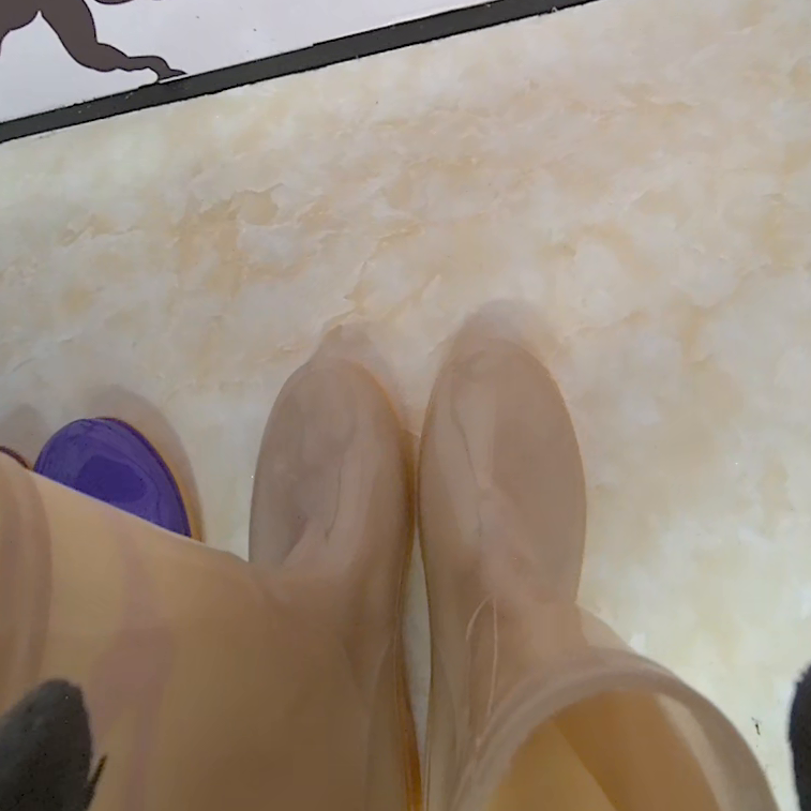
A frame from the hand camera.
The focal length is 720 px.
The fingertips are 30 centimetres off the floor.
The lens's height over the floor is 40 centimetres.
